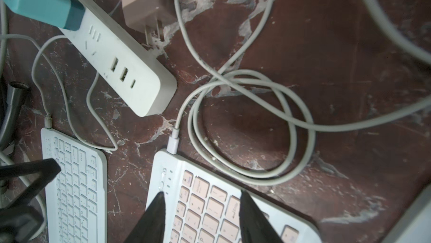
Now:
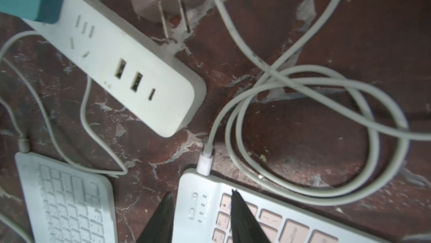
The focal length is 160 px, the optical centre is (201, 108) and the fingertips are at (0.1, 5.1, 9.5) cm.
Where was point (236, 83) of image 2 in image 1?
[198, 81]
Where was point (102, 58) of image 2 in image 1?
[103, 56]
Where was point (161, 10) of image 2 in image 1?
[145, 25]
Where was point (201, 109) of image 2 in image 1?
[173, 100]
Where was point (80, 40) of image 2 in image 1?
[91, 43]
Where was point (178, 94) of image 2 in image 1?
[149, 85]
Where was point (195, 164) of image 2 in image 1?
[166, 144]
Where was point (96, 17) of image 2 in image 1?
[102, 27]
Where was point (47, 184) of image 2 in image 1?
[60, 155]
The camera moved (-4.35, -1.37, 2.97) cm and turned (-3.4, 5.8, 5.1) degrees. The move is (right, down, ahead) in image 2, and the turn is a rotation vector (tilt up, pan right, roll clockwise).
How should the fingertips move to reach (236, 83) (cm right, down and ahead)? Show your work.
Same point in image 1: (198, 81)
Lens distortion: small
Without the rotation = (198, 81) rotated by (3.4, -5.8, -5.1) degrees = (179, 72)
Disparity in x = 179 - 236 = -57 px
Pixels from centre = 179 - 201 = -22 px
Depth = (focal length * move right - pixels from centre * move ahead) / disparity = (160 * (-4.35) - (-22) * 2.97) / (-57) = (-696 - (-65.34)) / (-57) = -630.66 / (-57) = 11.1 cm
Right of the camera: about 2.5 cm
Down from the camera: about -1.6 cm
From the fingertips = (right, down, depth) - fingertips = (2.5, -1.6, 11.1) - (0.1, 5.1, 9.5) = (2.4, -6.7, 1.6) cm
Is that point where the fingertips would close? no
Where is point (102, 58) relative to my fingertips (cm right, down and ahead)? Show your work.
Same point in image 1: (103, 56)
Lens distortion: small
Without the rotation = (103, 56) rotated by (3.4, -5.8, -5.1) degrees = (72, 52)
Disparity in x = 72 - 102 = -30 px
Pixels from centre = 72 - 201 = -129 px
Depth = (focal length * move right - pixels from centre * move ahead) / disparity = (160 * (-4.35) - (-129) * 2.97) / (-30) = (-696 - (-383.13)) / (-30) = -312.87 / (-30) = 10.4 cm
Right of the camera: about -6.4 cm
Down from the camera: about -3.1 cm
From the fingertips = (right, down, depth) - fingertips = (-6.4, -3.1, 10.4) - (0.1, 5.1, 9.5) = (-6.5, -8.2, 0.9) cm
Is that point where the fingertips would close? no
